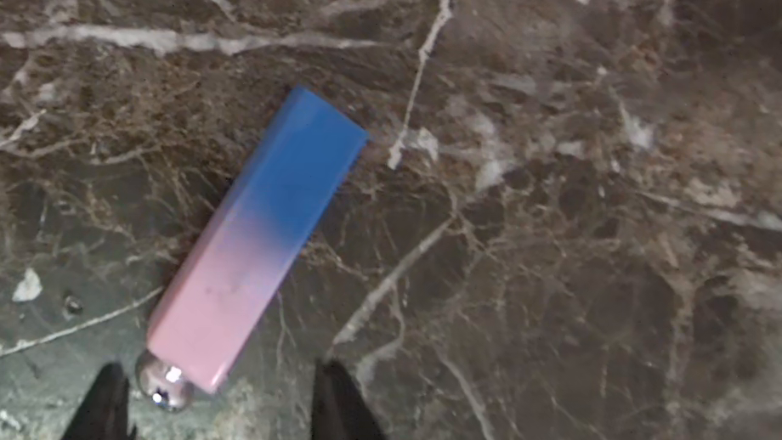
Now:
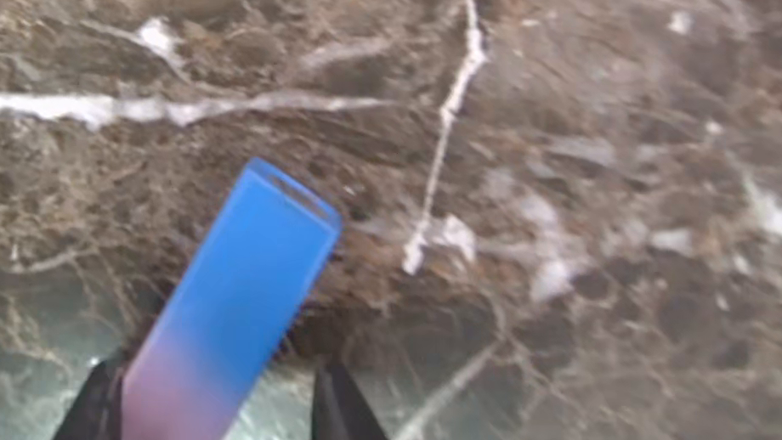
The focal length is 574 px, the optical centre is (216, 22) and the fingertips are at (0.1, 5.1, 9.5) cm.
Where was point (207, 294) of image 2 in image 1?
[273, 180]
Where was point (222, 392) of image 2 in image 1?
[278, 253]
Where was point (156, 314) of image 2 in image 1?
[217, 196]
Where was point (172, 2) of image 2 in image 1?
out of view
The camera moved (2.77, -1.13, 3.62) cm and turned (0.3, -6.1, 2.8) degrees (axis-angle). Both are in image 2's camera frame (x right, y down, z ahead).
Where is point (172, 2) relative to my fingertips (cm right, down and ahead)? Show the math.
Same point in image 1: out of view, so can't triangulate
Depth ~ 12.1 cm
Right of the camera = (x - centre x) * depth / focal length = (172 - 216) * 12.1 / 574 = -0.9 cm
Down from the camera = (y - centre y) * depth / focal length = (2 - 22) * 12.1 / 574 = -0.4 cm
From the fingertips = (right, down, depth) - fingertips = (-0.9, -0.4, 12.1) - (0.1, 5.1, 9.5) = (-1.0, -5.5, 2.6) cm
Between the fingers? no
